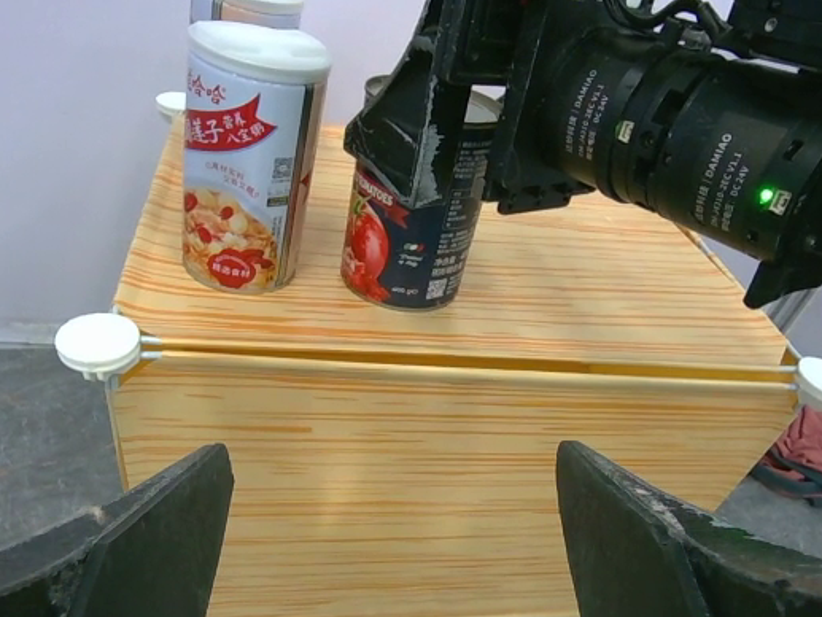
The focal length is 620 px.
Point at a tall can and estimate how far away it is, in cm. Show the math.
Pixel: (252, 155)
Edges: (183, 154), (313, 160)
Span in pixels = sqrt((313 - 183)^2 + (160 - 154)^2) = 130 px
Actual span ≈ 6.3 cm
Depth = focal length * actual span / span in pixels = 620 * 6.3 / 130 = 30.0 cm
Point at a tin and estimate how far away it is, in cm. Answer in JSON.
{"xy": [412, 218], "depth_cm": 31.6}
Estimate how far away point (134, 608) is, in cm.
9.6
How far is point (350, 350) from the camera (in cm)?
31.2
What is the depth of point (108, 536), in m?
0.091
